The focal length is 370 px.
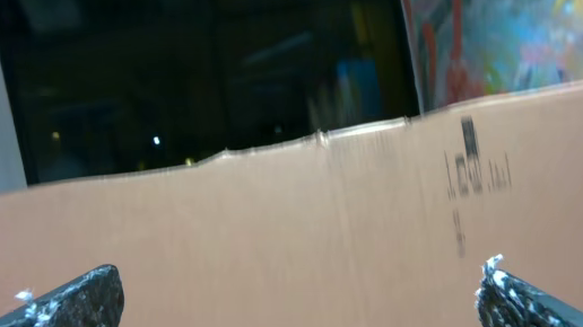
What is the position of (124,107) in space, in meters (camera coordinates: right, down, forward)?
(-1.076, -0.364, 2.397)

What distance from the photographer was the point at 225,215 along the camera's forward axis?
0.581 m

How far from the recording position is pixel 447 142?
1.968ft

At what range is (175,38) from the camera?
242.9 centimetres

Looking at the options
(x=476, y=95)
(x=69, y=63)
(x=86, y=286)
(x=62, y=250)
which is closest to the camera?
(x=86, y=286)

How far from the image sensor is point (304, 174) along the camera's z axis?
587 millimetres

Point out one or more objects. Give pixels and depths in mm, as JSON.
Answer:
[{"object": "cardboard wall", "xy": [314, 222], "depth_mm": 591}]

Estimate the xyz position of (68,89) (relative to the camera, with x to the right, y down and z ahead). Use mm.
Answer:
(-1413, -471, 2350)

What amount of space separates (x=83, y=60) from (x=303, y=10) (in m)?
1.476

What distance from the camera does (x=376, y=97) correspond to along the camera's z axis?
8.437 ft

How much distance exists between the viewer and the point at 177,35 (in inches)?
95.68

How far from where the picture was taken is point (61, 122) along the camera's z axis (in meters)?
2.349

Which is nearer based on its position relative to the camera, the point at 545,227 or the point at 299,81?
the point at 545,227

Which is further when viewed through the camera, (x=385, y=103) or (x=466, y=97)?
(x=385, y=103)

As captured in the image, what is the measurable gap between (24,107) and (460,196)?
102.98 inches

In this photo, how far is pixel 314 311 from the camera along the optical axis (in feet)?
1.952

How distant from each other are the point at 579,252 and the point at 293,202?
50.1cm

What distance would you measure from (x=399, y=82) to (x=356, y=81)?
1.024ft
